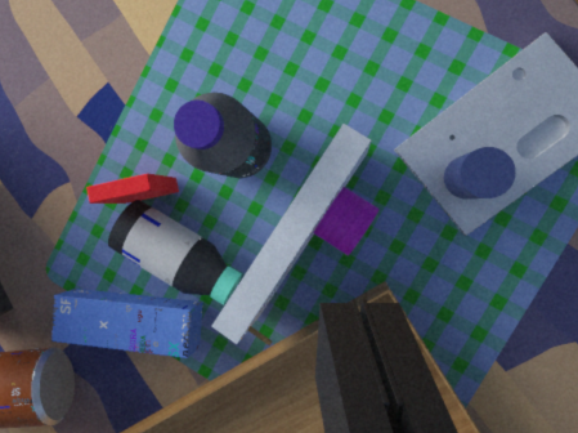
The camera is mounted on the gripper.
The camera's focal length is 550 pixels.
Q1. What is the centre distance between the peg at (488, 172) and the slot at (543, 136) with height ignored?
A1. 6.3 cm

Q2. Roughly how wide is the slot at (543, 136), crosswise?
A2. 1.9 cm

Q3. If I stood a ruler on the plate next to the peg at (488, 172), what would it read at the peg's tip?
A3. 7.0 cm

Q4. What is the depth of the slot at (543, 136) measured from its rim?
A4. 0.8 cm

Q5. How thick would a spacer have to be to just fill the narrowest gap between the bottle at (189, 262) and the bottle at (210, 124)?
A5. 5.5 cm

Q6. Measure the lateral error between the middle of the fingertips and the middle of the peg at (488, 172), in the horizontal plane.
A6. 10.0 cm

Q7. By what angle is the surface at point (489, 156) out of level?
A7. 0 deg

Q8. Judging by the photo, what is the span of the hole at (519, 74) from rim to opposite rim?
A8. 1.0 cm

